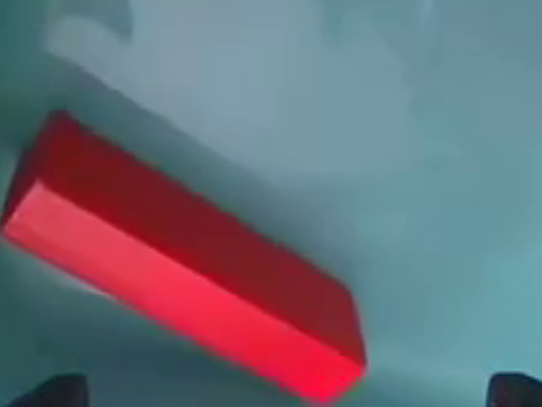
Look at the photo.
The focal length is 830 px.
the surface at (290, 226) depth estimate: 7.0 inches
the surface at (315, 334) depth estimate: 6.6 inches
the surface at (494, 357) depth estimate: 8.2 inches
the surface at (402, 98) depth estimate: 6.5 inches
